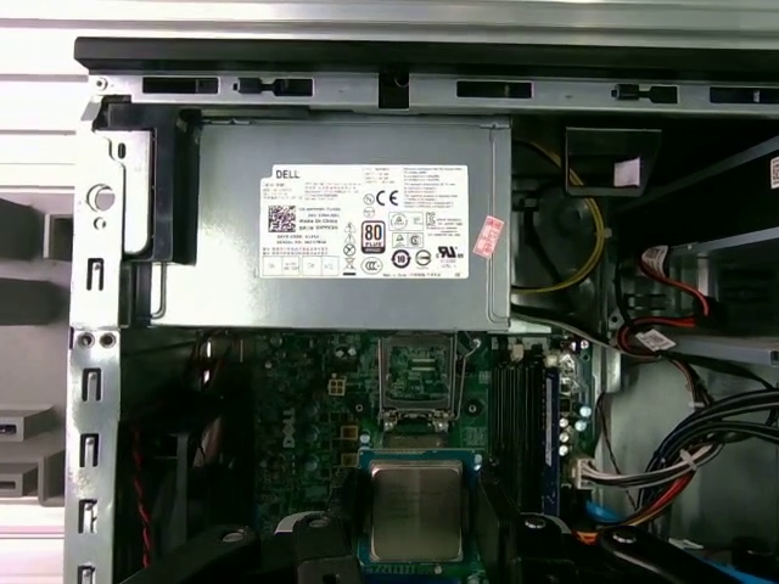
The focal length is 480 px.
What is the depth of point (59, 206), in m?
0.333
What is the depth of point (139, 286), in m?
0.173
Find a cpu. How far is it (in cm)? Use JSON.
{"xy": [415, 510], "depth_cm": 15.4}
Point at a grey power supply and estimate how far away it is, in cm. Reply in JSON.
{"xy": [353, 218], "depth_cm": 17.9}
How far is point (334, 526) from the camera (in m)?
0.112
